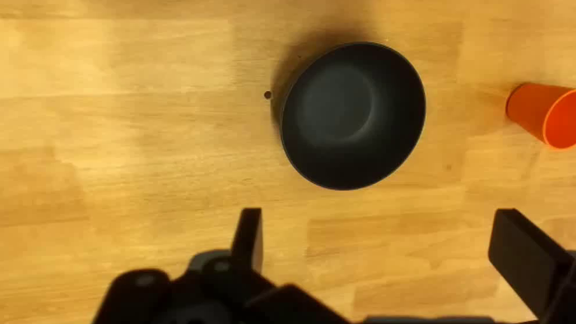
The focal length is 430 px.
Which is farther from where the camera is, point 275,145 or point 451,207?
point 451,207

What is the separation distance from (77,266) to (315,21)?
1.408 feet

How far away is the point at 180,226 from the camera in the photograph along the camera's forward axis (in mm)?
565

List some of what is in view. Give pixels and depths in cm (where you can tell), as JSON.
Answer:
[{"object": "black bowl", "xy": [344, 119], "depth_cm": 54.5}, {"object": "cup", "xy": [551, 115]}, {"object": "table", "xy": [100, 211], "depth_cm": 53.5}]

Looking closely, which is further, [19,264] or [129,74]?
[19,264]

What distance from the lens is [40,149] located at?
1.619 feet

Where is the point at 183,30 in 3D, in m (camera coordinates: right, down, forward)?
(-0.114, -0.144, 0.476)

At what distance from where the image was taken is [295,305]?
0.091m

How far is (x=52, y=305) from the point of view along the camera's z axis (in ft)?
1.874

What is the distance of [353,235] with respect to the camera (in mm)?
625

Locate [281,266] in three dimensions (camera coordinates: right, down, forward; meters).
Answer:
(-0.010, 0.152, 0.620)

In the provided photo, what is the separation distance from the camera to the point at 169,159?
52.7cm

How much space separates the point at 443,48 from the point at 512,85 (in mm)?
125

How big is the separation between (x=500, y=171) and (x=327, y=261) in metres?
0.294

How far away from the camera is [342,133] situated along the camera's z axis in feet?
1.812

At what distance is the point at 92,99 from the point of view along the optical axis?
48.4 cm

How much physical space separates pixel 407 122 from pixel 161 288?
0.460m

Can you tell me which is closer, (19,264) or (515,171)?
(19,264)
